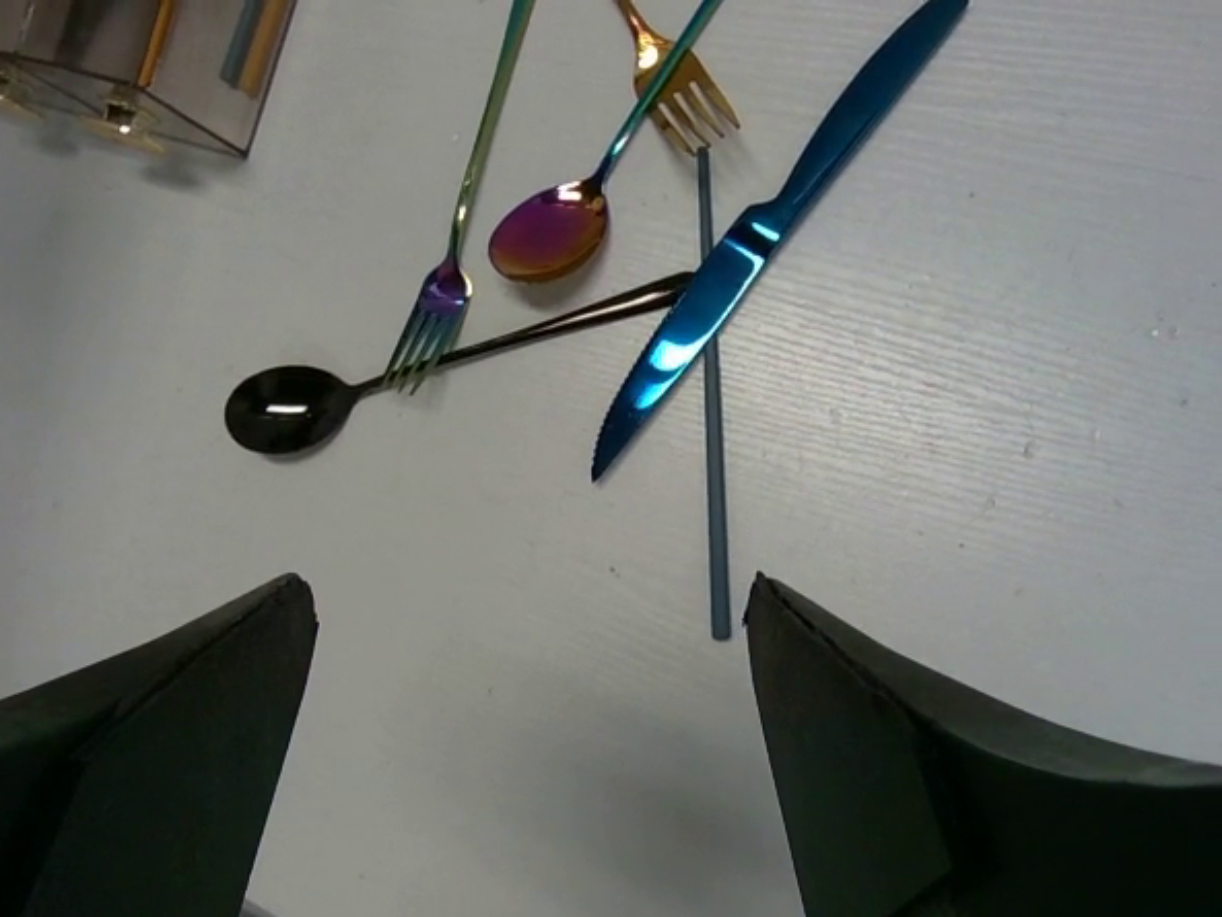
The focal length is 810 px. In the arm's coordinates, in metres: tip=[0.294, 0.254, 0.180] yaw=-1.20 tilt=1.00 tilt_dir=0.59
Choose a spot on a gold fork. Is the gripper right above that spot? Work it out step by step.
Gold fork: at (693, 108)
Spot straight below the gripper: (686, 582)
Error right in the picture ≈ 0.005 m
Error up in the picture ≈ 0.184 m
Picture right, in the arm's axes = (cos(yaw), sin(yaw)) = (cos(-1.20), sin(-1.20)) = (0.362, -0.932)
Picture up, in the arm's axes = (-sin(yaw), cos(yaw)) = (0.932, 0.362)
Move = error right × picture right + error up × picture up = 0.005 × (0.362, -0.932) + 0.184 × (0.932, 0.362) = (0.173, 0.062) m
New position = tip + move = (0.294, 0.254) + (0.173, 0.062) = (0.467, 0.316) m
Length of the move = √(0.173² + 0.062²) = 0.184 m
Lined up (within 0.02 m)? 0.184 ≥ 0.02, so no
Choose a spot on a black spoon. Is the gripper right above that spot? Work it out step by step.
Black spoon: at (295, 406)
Spot straight below the gripper: (686, 582)
Error right in the picture ≈ -0.165 m
Error up in the picture ≈ 0.073 m
Picture right, in the arm's axes = (cos(yaw), sin(yaw)) = (cos(-1.20), sin(-1.20)) = (0.362, -0.932)
Picture up, in the arm's axes = (-sin(yaw), cos(yaw)) = (0.932, 0.362)
Move = error right × picture right + error up × picture up = -0.165 × (0.362, -0.932) + 0.073 × (0.932, 0.362) = (0.008, 0.180) m
New position = tip + move = (0.294, 0.254) + (0.008, 0.180) = (0.302, 0.434) m
Length of the move = √(0.008² + 0.180²) = 0.180 m
Lined up (within 0.02 m)? 0.180 ≥ 0.02, so no
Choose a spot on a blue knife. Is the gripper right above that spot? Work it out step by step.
Blue knife: at (724, 277)
Spot straight below the gripper: (686, 582)
Error right in the picture ≈ 0.016 m
Error up in the picture ≈ 0.114 m
Picture right, in the arm's axes = (cos(yaw), sin(yaw)) = (cos(-1.20), sin(-1.20)) = (0.362, -0.932)
Picture up, in the arm's axes = (-sin(yaw), cos(yaw)) = (0.932, 0.362)
Move = error right × picture right + error up × picture up = 0.016 × (0.362, -0.932) + 0.114 × (0.932, 0.362) = (0.112, 0.026) m
New position = tip + move = (0.294, 0.254) + (0.112, 0.026) = (0.406, 0.280) m
Length of the move = √(0.112² + 0.026²) = 0.115 m
Lined up (within 0.02 m)? 0.115 ≥ 0.02, so no
